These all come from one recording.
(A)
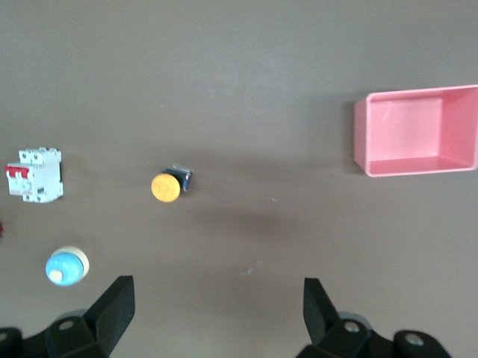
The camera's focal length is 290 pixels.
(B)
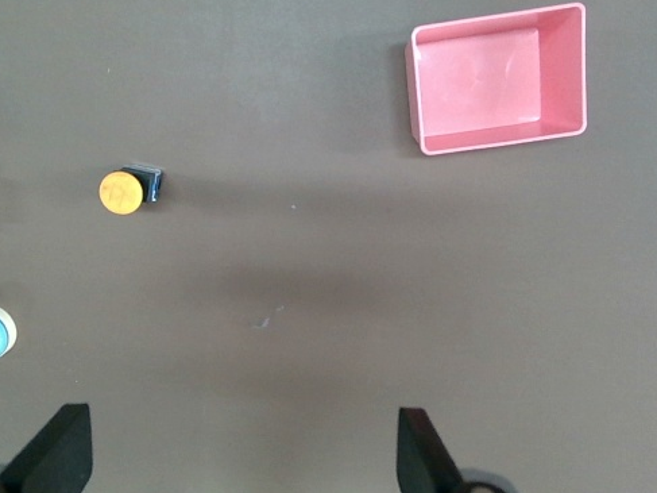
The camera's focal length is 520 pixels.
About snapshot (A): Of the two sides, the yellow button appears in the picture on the left.
